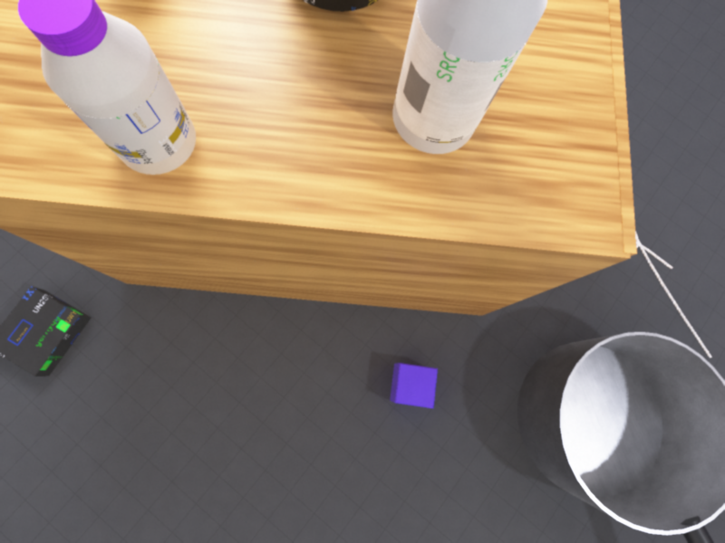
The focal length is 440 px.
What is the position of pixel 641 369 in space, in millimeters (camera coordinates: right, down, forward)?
(368, 130, 577)

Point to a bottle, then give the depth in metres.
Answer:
[111,82], 0.209 metres

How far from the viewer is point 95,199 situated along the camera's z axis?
11.02 inches

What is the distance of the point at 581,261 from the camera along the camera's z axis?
311 mm

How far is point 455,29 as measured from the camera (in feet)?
0.654

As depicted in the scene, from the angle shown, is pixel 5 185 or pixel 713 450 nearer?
pixel 5 185

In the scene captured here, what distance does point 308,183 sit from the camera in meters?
0.292

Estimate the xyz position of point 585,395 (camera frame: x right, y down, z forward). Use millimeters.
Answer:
(291, 162, 569)

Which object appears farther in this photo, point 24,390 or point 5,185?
point 24,390

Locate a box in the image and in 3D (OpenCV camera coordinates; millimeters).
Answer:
(40, 331), at (-383, 72, 519)

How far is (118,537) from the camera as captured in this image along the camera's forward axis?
0.500 meters

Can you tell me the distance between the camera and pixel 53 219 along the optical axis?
1.034ft

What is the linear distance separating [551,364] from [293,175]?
1.312 ft

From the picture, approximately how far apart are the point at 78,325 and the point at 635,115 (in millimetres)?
843

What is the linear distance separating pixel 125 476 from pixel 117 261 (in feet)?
0.868

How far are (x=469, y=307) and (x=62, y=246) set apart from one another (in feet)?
1.411

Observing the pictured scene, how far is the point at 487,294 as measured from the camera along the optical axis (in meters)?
0.451

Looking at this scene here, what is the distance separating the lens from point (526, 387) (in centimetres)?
55.1

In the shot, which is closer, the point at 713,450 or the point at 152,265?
the point at 152,265

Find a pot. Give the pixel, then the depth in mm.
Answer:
(631, 430), 562 mm
